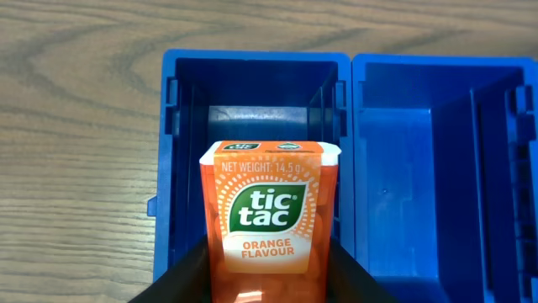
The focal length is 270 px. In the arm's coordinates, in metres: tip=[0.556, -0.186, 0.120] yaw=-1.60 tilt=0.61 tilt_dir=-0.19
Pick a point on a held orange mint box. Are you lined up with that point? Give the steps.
Held orange mint box: at (271, 214)
Going straight down, the gripper lands at: (263, 253)
Error right in the image ≈ 0.001 m
Error up in the image ≈ 0.016 m
Image right, in the arm's axes = (cos(yaw), sin(yaw)) = (cos(-1.60), sin(-1.60)) = (-0.029, -1.000)
Image up, in the arm's axes = (-sin(yaw), cos(yaw)) = (1.000, -0.029)
Move = error right × image right + error up × image up = 0.001 × (-0.029, -1.000) + 0.016 × (1.000, -0.029) = (0.016, -0.001) m
New position = tip + move = (0.556, -0.186) + (0.016, -0.001) = (0.572, -0.187) m
Distance to move = √(0.016² + (-0.001)²) = 0.016 m
Lined up (within 0.02 m)? 0.016 < 0.02, so yes
